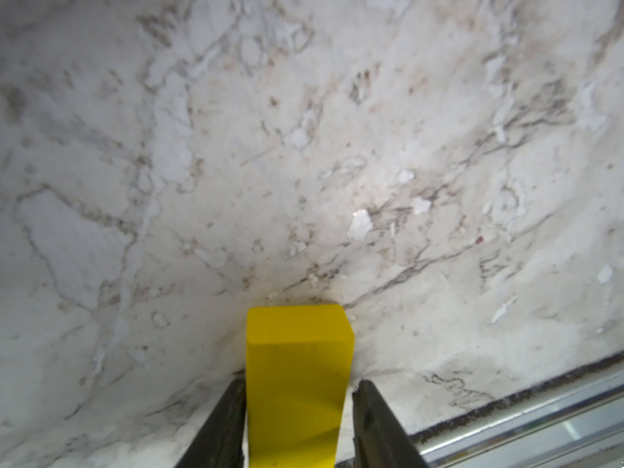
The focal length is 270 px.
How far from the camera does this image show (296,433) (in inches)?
3.22

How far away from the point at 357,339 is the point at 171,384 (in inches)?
2.59

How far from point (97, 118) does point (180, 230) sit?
0.098 ft

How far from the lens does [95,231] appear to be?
0.224ft

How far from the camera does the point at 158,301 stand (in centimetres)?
7.9

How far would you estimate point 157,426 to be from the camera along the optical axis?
96 mm

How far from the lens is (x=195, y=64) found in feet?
0.198

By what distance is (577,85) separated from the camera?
0.081 metres

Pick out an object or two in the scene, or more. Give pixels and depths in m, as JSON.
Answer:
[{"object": "loose yellow block", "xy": [297, 388], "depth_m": 0.077}]

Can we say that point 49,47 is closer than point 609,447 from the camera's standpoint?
Yes

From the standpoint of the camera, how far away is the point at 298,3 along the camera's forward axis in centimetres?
6.0

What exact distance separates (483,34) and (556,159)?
0.146 feet

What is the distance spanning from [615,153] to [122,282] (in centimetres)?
15.5

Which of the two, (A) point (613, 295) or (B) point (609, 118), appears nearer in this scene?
(B) point (609, 118)

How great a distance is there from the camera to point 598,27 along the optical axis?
76 millimetres

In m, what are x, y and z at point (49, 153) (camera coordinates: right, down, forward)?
(-0.061, -0.017, 0.060)

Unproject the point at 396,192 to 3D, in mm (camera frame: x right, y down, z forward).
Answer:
(24, -11, 82)

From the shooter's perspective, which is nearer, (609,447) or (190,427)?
(190,427)
